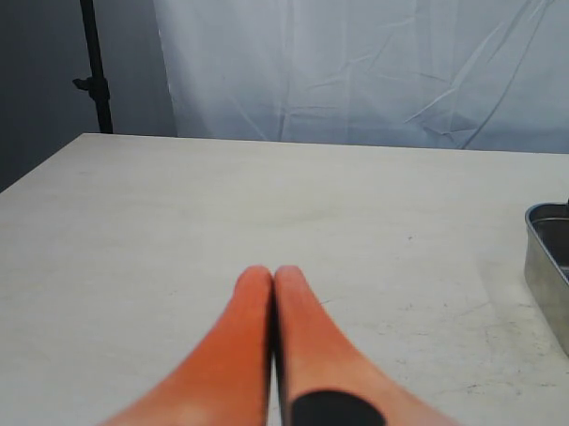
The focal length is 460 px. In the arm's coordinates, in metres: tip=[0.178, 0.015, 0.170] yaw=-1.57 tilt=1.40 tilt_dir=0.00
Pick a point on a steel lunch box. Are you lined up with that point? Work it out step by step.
Steel lunch box: at (545, 257)
Spot straight below the gripper: below the picture
Error right in the picture ≈ 0.212 m
Error up in the picture ≈ 0.189 m
Picture right, in the arm's axes = (cos(yaw), sin(yaw)) = (cos(-1.57), sin(-1.57)) = (0.001, -1.000)
Picture up, in the arm's axes = (-sin(yaw), cos(yaw)) = (1.000, 0.001)
Move = error right × picture right + error up × picture up = 0.212 × (0.001, -1.000) + 0.189 × (1.000, 0.001) = (0.189, -0.212) m
Goal = tip + move = (0.178, 0.015) + (0.189, -0.212) = (0.367, -0.197) m
Distance to move = √(0.189² + (-0.212)²) = 0.284 m
Lined up (within 0.02 m)? 0.284 ≥ 0.02, so no
